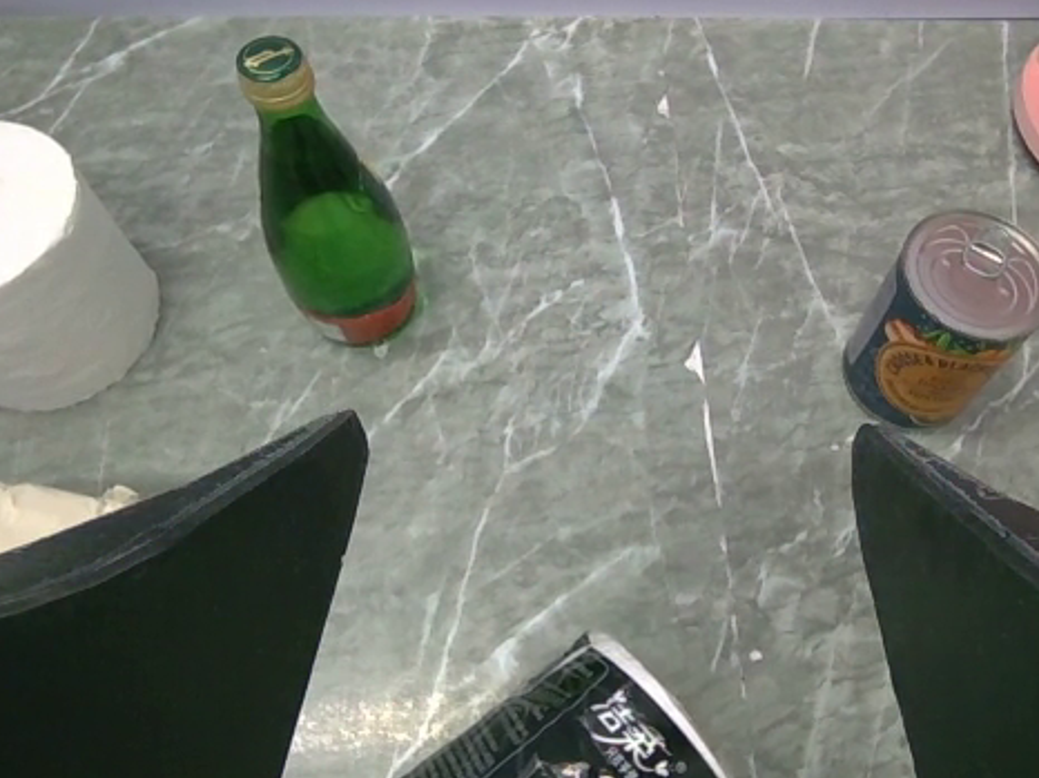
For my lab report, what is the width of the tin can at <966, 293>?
About 2.7 inches across.

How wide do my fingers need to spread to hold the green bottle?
About 2.1 inches, judging by the image.

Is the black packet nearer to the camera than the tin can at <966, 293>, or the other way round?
The black packet, it seems.

